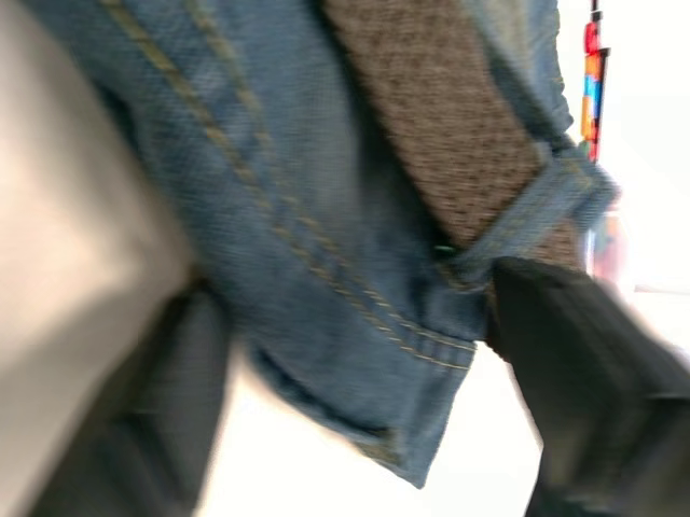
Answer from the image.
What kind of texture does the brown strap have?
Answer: A woven, braided texture
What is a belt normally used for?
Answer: It is worn around the waist to hold up trousers.
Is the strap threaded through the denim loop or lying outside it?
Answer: The strap is threaded through the denim loop.
Work out how far the belt at pixel x=431, y=120 is from the spot at pixel x=244, y=243. Answer in millimeters.
Answer: 59 mm
Report the depth value at the spot at pixel x=168, y=99. Answer in millimeters.
Answer: 67 mm
What depth does the camera see the belt at pixel x=431, y=120 at? Answer in millimeters.
Answer: 107 mm
